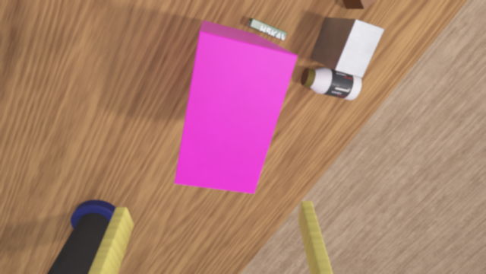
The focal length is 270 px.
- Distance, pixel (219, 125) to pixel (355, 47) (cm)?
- 23.8 cm
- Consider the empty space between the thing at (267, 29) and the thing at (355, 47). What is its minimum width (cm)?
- 6.2 cm
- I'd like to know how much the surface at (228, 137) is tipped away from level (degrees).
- 0 degrees
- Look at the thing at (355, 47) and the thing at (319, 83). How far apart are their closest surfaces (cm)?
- 0.5 cm
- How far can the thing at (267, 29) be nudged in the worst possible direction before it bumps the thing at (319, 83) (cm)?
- 6.4 cm
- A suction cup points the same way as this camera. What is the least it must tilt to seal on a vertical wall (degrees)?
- 64 degrees
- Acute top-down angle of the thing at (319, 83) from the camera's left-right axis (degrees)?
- 14 degrees
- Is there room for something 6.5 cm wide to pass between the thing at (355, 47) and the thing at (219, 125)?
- yes
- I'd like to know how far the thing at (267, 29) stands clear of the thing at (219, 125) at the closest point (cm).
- 0.7 cm
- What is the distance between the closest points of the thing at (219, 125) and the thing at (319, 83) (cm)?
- 9.9 cm
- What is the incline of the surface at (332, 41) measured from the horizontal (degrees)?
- 90 degrees
